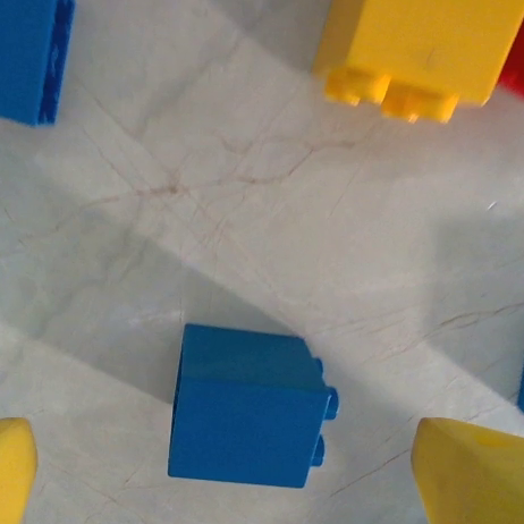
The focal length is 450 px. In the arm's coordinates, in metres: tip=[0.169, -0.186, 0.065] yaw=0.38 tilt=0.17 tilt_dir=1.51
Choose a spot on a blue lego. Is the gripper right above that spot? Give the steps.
Blue lego: at (250, 405)
Going straight down, the gripper lands at: (217, 389)
Gap right in the picture ≈ 0.009 m
Gap up in the picture ≈ -0.005 m
Picture right, in the arm's axes = (cos(yaw), sin(yaw)) = (cos(0.38), sin(0.38)) = (0.929, 0.371)
Picture up, in the arm's axes = (-sin(yaw), cos(yaw)) = (-0.371, 0.929)
Move = gap right × picture right + gap up × picture up = 0.009 × (0.929, 0.371) + (-0.005) × (-0.371, 0.929) = (0.010, -0.001) m
New position = tip + move = (0.169, -0.186) + (0.010, -0.001) = (0.179, -0.187) m
Distance to move = √(0.010² + (-0.001)²) = 0.010 m
Lined up (within 0.02 m)? 0.010 < 0.02, so yes
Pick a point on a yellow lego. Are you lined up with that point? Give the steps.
Yellow lego: at (420, 51)
Going straight down, the gripper lands at: (217, 389)
Gap right in the picture ≈ 0.042 m
Gap up in the picture ≈ 0.077 m
Picture right, in the arm's axes = (cos(yaw), sin(yaw)) = (cos(0.38), sin(0.38)) = (0.929, 0.371)
Picture up, in the arm's axes = (-sin(yaw), cos(yaw)) = (-0.371, 0.929)
Move = gap right × picture right + gap up × picture up = 0.042 × (0.929, 0.371) + 0.077 × (-0.371, 0.929) = (0.010, 0.087) m
New position = tip + move = (0.169, -0.186) + (0.010, 0.087) = (0.179, -0.099) m
Distance to move = √(0.010² + 0.087²) = 0.088 m
Lined up (within 0.02 m)? 0.088 ≥ 0.02, so no
